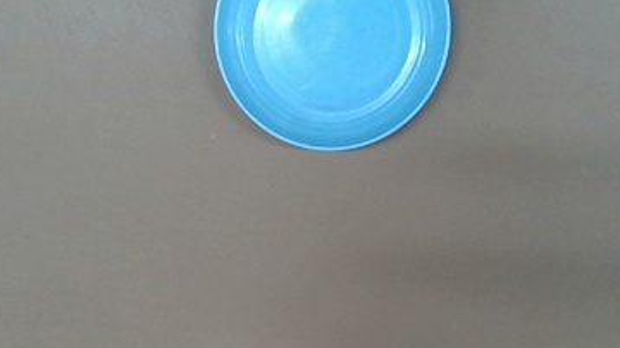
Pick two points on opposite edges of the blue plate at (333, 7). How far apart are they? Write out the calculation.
Physical size ≈ 20.1 cm
Edges: (214, 28), (450, 28)
Apparent size = 450 - 214 = 236 px
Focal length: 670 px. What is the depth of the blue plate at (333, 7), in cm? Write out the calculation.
Distance = focal length × physical size / apparent size = 670 × 20.1 / 236 = 57.1 cm
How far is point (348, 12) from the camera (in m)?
0.578
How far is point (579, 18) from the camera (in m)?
0.573
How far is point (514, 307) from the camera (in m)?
0.640
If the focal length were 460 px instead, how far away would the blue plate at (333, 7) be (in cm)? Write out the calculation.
Distance = focal length × physical size / apparent size = 460 × 20.1 / 236 = 39.2 cm
